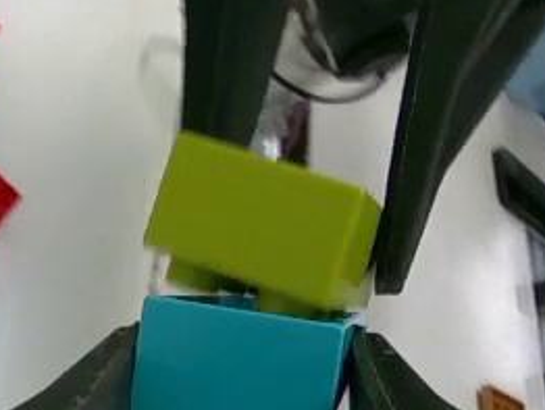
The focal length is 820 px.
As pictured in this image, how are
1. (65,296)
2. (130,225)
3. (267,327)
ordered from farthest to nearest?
(130,225)
(65,296)
(267,327)

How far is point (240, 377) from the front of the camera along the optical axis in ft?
0.409

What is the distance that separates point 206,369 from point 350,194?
0.035 m

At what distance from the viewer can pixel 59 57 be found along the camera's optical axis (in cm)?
47.9

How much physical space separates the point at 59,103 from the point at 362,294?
0.357 m

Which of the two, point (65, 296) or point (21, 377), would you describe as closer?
point (21, 377)

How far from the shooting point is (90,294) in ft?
1.432

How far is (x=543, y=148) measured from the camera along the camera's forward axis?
105.2cm

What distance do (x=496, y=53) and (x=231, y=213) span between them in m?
0.078

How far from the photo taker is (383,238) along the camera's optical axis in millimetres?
151

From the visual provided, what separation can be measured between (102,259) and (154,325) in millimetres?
332

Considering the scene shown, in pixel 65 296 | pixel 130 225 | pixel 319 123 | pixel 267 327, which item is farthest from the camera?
pixel 319 123

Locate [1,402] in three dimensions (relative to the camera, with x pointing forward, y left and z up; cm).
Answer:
(37.5, 12.6, -9.2)

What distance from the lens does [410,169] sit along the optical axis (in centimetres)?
14.6

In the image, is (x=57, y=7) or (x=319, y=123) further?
(x=319, y=123)

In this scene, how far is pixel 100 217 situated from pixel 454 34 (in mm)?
349

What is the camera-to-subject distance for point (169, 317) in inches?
5.01

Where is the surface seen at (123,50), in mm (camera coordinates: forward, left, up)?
(521, 94, 97)

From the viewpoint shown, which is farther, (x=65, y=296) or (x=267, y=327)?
(x=65, y=296)

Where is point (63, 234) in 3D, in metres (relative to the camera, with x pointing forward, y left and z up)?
(0.436, 0.111, -0.016)

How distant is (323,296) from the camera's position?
4.92 inches

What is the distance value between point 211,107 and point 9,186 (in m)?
0.274

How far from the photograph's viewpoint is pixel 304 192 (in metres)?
0.126
